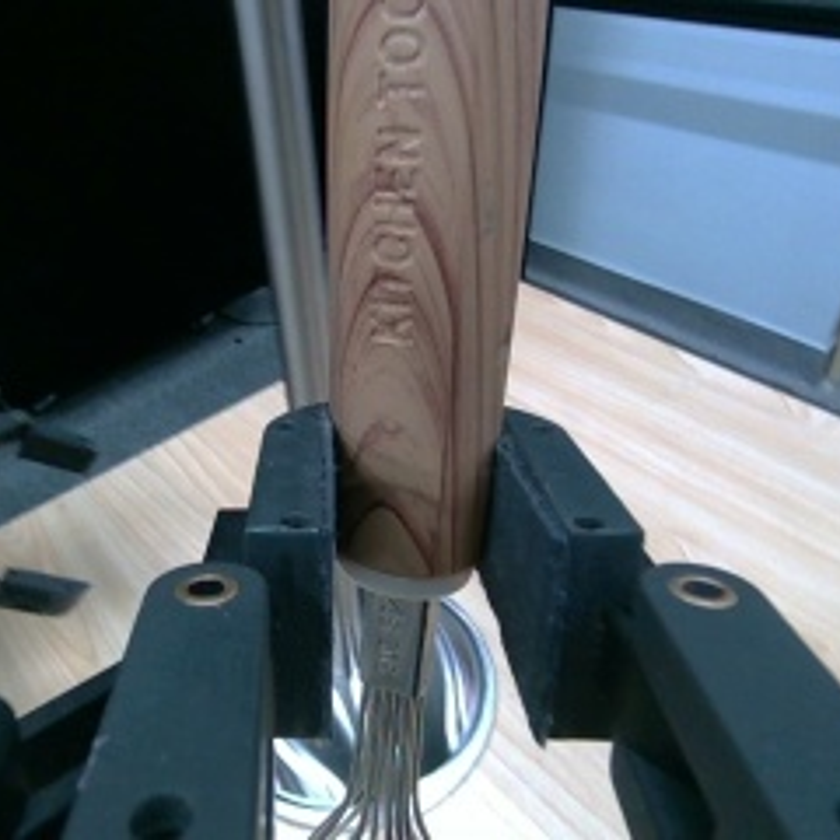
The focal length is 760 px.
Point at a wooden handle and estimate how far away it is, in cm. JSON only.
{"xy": [432, 61], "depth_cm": 7.9}
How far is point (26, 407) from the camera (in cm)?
148.4
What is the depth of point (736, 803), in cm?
5.1
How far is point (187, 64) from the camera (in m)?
1.378
